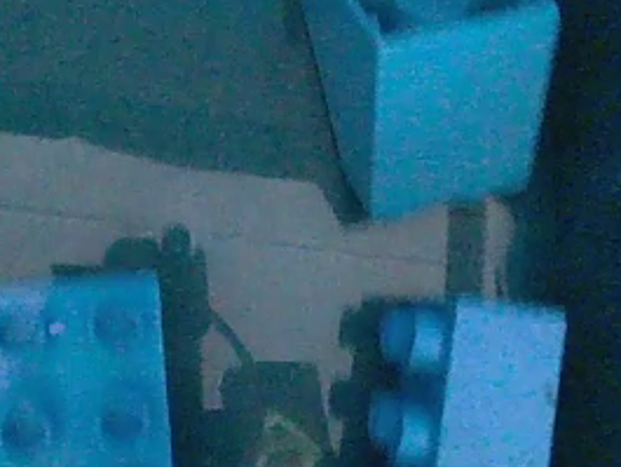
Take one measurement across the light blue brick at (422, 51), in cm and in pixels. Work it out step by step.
Actual size ≈ 4.3 cm
Opposite edges: (321, 72), (556, 25)
Size in pixels = √((556 - 321)² + (72 - 25)²) = 240 px
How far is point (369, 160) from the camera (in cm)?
16.3
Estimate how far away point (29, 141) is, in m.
0.176
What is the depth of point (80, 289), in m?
0.153
